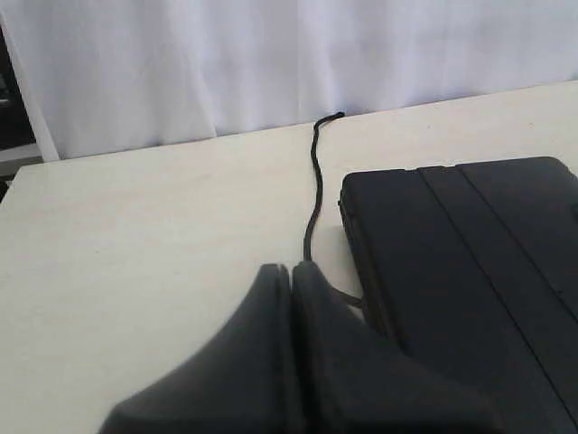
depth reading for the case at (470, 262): 32 cm
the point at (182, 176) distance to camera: 58 cm
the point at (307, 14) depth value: 61 cm
